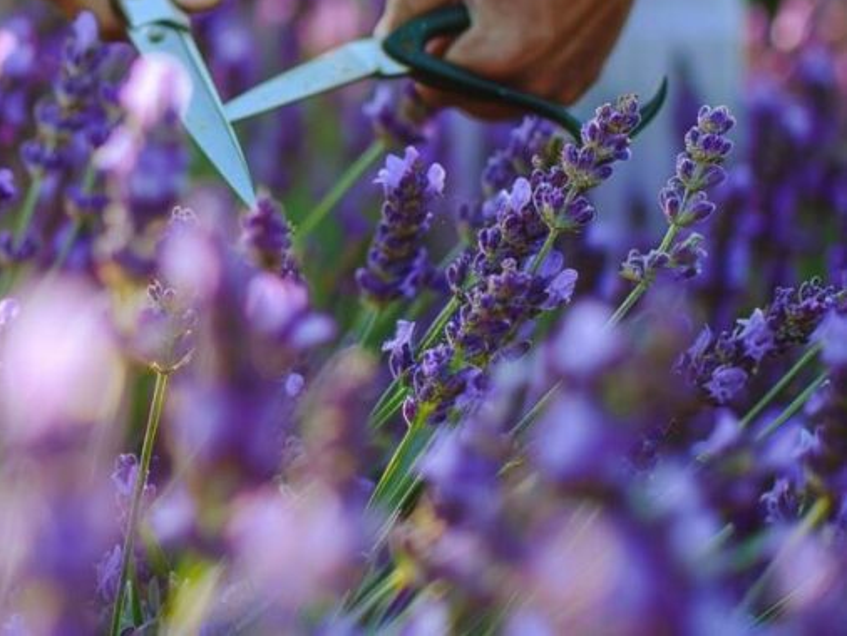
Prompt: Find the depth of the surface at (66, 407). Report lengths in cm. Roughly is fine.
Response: approximately 60 centimetres

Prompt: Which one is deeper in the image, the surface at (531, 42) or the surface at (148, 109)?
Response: the surface at (531, 42)

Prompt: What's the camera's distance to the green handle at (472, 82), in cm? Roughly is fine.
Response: approximately 96 centimetres

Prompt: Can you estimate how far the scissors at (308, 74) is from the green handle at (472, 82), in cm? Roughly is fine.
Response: approximately 6 centimetres

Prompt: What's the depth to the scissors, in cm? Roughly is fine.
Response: approximately 97 centimetres

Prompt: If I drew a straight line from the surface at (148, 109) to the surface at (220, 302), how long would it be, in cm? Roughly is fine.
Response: approximately 7 centimetres

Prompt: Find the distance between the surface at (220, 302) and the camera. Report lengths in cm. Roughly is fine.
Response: approximately 62 centimetres

